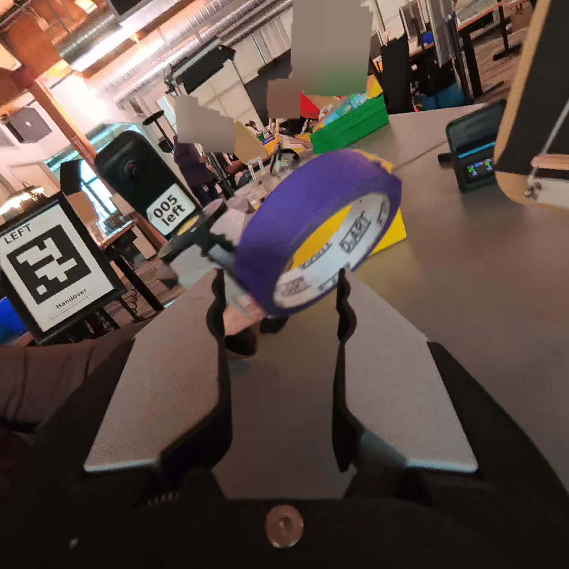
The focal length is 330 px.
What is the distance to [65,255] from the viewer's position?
2.702ft

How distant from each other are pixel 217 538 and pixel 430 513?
0.033 m

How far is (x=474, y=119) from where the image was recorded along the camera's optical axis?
1.537 feet

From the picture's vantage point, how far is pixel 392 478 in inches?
2.47

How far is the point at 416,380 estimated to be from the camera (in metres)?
0.079

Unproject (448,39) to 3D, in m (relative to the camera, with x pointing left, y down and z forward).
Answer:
(-0.738, -1.095, 1.536)

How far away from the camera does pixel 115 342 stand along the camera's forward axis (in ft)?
1.453

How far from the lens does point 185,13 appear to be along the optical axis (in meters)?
5.158

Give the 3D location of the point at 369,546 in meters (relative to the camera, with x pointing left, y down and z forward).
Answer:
(-0.012, 0.038, 0.046)

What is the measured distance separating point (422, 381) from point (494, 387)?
187 mm

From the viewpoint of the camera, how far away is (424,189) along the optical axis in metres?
0.562

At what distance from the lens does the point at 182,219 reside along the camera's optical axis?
0.302 m

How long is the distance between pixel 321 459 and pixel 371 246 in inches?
6.36

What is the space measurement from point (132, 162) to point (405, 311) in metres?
0.280

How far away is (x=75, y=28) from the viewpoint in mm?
3796

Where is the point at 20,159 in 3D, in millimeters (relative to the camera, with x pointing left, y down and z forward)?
(3996, -1871, 5012)
